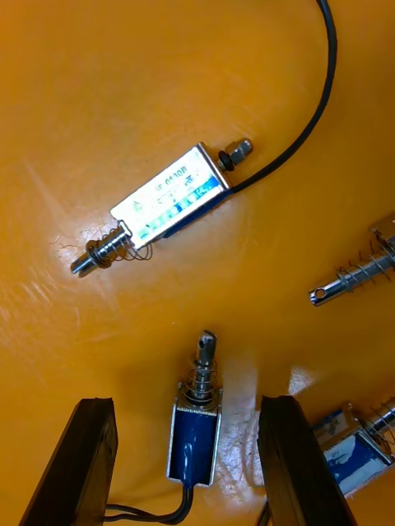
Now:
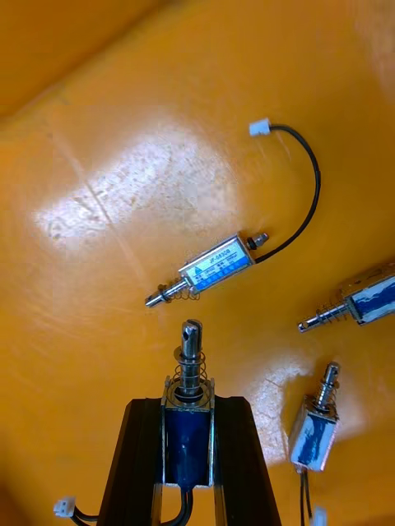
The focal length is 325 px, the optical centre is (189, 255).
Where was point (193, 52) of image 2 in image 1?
out of view
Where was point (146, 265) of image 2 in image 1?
[74, 213]
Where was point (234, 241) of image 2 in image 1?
[195, 152]
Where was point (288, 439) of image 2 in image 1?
hidden
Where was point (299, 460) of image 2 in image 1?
hidden
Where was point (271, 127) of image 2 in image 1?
out of view
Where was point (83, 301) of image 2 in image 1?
out of view
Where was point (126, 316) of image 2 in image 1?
[53, 293]
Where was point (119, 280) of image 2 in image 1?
[38, 240]
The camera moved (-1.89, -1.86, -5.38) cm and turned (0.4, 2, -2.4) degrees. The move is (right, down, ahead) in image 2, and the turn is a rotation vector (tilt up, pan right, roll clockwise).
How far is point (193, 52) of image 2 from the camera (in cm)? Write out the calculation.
In image 1: out of view, so can't triangulate
Depth ≈ 13.2 cm
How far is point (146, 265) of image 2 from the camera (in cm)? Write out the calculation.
In image 1: (74, 213)
Lens distortion: small
Without the rotation = (74, 213) rotated by (-0.4, -2, 2.4) degrees = (63, 210)
Parallax in x = 63 − 146 = -83 px
Pixels from centre = 63 − 189 = -126 px
Depth = (focal length × move right − pixels from centre × move ahead) ÷ parallax = (325 × (-1.89) − (-126) × (-5.38)) ÷ (-83) = (-614.25 − 677.88) ÷ (-83) = -1292.13 ÷ (-83) = 15.6 cm
